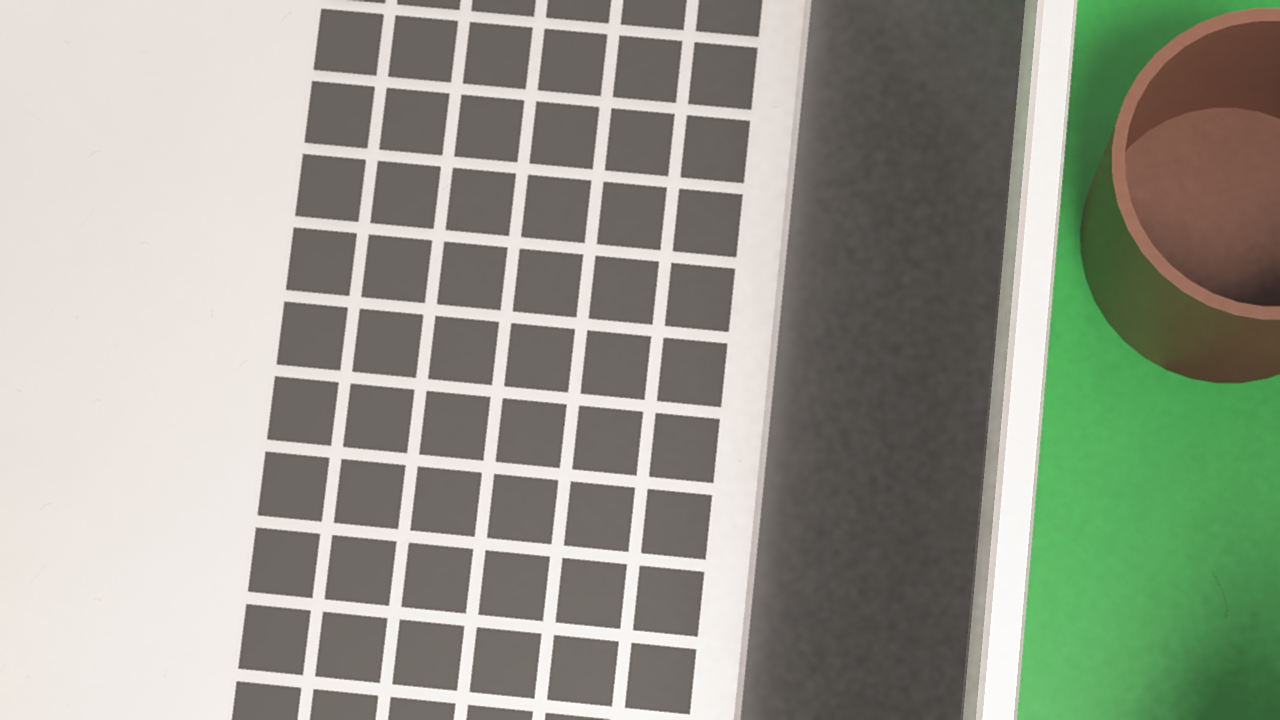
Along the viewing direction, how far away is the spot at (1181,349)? 808 millimetres.
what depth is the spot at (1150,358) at 834 millimetres.
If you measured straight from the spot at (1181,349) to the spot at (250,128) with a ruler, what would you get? 238 millimetres.
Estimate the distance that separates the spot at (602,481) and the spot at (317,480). 70 millimetres.
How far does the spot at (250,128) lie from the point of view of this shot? 845 millimetres.
